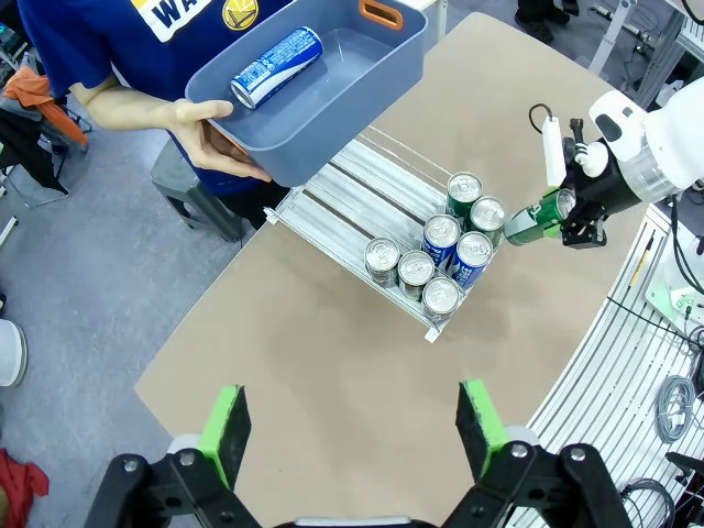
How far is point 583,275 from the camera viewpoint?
25.16 inches

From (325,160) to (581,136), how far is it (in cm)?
29.9

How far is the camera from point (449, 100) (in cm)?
76.5

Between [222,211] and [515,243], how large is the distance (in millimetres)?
1230

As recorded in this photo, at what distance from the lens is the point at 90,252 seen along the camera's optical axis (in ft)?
5.884

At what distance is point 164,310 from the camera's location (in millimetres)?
1662

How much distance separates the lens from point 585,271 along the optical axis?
25.23 inches

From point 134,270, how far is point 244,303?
135.5 cm

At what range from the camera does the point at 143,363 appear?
63.01 inches

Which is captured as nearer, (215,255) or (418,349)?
(418,349)

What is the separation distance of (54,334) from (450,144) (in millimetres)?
2131

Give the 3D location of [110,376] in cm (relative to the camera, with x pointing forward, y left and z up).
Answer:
(159.4, 116.3, -52.7)

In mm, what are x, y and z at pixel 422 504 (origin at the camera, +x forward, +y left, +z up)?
(570, -115, -395)

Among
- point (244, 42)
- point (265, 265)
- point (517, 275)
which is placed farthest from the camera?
point (265, 265)

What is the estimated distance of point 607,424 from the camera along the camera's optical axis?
0.673 meters

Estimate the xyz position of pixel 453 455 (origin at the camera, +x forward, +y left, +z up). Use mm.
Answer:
(588, -165, -312)

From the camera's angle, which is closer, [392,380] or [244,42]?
[244,42]

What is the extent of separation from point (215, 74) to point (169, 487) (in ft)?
1.609

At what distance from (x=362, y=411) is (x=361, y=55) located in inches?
22.00

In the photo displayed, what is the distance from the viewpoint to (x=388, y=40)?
49.8 cm

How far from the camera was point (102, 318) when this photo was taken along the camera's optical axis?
1.681 meters

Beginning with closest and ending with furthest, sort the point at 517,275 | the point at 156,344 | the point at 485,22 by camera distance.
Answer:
1. the point at 517,275
2. the point at 485,22
3. the point at 156,344

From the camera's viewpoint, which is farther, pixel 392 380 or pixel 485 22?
pixel 485 22
